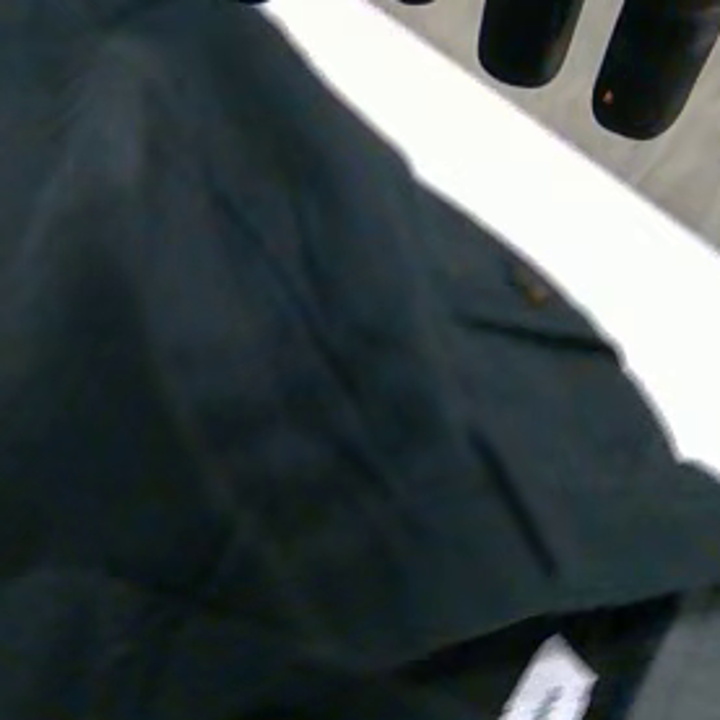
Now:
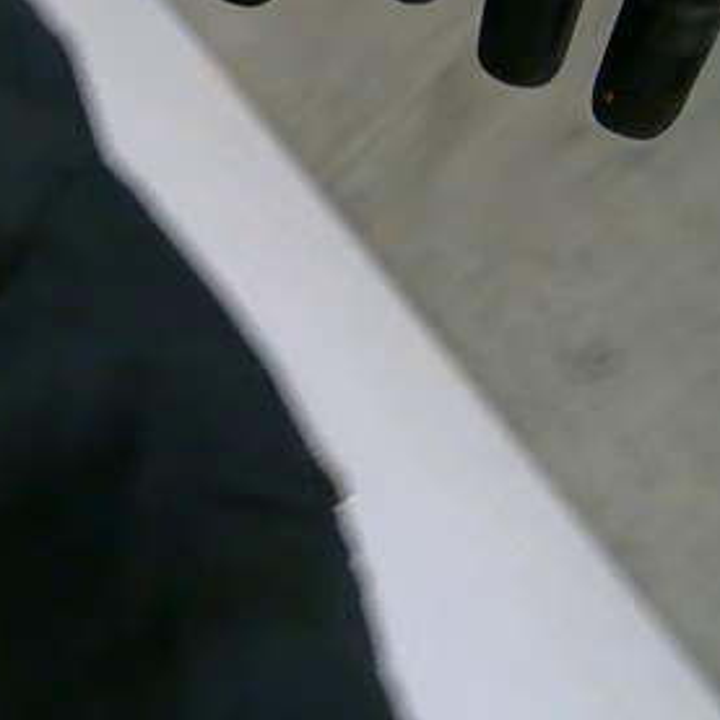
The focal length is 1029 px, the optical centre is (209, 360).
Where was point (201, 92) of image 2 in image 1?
[511, 97]
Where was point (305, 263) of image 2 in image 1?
[676, 241]
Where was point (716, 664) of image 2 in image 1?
out of view
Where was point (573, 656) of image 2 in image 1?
out of view
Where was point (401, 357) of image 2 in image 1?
out of view
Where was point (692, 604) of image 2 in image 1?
out of view
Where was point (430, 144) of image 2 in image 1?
out of view
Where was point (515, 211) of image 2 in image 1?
out of view
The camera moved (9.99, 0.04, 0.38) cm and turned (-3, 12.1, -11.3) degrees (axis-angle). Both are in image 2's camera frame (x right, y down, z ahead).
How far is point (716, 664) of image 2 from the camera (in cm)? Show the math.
In image 1: out of view, so can't triangulate
Depth ≈ 60.0 cm
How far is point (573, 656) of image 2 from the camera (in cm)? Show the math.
In image 1: out of view, so can't triangulate
Depth ≈ 57.7 cm
